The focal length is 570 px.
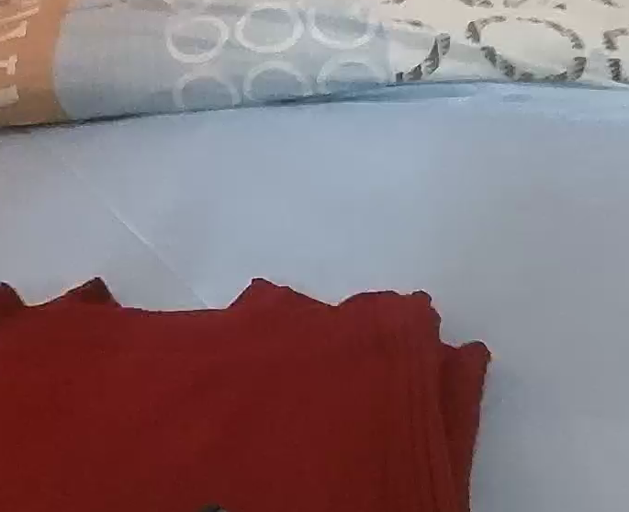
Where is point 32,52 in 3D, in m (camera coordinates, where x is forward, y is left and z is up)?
(0.782, 0.455, 0.334)

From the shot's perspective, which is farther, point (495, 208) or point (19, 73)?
point (19, 73)

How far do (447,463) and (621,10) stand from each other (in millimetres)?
872

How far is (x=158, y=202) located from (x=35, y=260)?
0.465 feet

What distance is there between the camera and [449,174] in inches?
22.68

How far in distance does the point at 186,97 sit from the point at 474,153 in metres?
0.41

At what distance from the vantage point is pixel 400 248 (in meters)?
0.48

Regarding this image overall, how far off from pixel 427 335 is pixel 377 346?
0.03 meters

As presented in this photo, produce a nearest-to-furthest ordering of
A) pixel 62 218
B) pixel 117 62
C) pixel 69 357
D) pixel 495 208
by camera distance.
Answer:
1. pixel 69 357
2. pixel 495 208
3. pixel 62 218
4. pixel 117 62

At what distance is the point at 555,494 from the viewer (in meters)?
0.28

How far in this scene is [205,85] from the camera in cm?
75.8

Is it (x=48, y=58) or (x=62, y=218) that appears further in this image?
(x=48, y=58)

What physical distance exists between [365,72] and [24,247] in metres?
0.47

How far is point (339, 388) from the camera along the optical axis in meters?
0.35

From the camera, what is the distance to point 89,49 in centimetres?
76.8

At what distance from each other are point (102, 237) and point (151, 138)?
0.744ft

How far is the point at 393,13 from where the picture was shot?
751mm

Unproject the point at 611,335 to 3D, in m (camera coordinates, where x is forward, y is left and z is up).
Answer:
(0.375, -0.218, -0.054)

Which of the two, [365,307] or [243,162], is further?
[243,162]

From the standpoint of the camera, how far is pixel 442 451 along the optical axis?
0.943 feet

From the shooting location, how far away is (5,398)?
369 mm

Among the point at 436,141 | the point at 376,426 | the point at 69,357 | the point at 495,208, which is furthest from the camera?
the point at 436,141

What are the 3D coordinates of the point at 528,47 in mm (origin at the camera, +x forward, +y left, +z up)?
(704, -275, 297)
